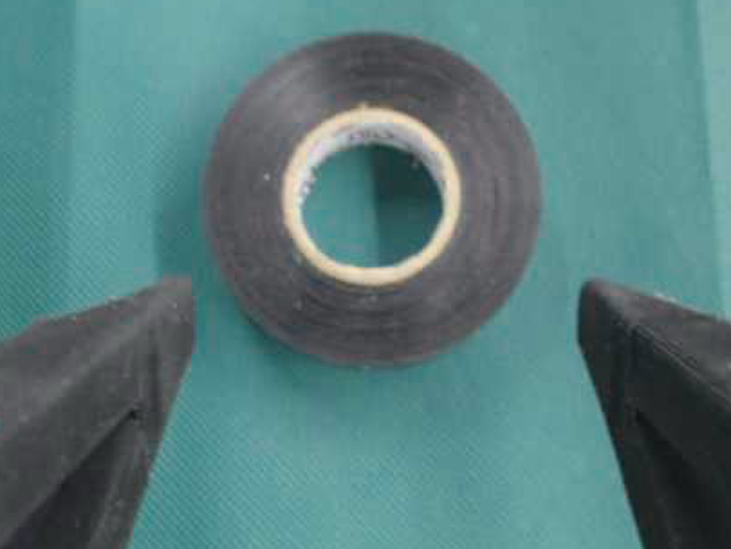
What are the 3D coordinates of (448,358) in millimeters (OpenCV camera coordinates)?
(18, 18, 248)

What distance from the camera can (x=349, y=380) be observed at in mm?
248

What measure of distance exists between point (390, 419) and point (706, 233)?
0.080 meters

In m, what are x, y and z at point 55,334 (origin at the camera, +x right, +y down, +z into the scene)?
(-0.036, 0.007, 0.134)

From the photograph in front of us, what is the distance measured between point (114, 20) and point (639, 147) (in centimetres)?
12.2

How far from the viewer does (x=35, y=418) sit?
0.114 meters

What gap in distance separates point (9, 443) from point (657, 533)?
75 millimetres

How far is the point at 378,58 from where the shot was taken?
24.0cm

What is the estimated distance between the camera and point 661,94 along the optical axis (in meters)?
0.257

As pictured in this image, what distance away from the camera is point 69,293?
0.821 ft

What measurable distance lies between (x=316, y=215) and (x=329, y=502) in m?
0.062

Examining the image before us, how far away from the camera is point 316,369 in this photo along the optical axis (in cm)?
24.8

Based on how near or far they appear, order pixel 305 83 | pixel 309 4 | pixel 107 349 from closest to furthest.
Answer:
pixel 107 349 → pixel 305 83 → pixel 309 4

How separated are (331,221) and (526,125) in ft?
0.159

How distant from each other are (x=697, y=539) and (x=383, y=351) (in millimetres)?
109

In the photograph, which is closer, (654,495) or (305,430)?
(654,495)

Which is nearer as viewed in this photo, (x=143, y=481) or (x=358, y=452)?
(x=143, y=481)

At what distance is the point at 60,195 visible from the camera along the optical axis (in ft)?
0.831

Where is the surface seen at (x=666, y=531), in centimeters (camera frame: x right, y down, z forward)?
(3.4, 2.9, 13.2)

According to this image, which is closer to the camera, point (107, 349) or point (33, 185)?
point (107, 349)

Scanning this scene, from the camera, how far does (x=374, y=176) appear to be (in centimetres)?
25.4

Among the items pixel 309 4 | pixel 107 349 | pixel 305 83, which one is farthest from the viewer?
pixel 309 4

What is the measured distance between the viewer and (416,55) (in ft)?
0.786
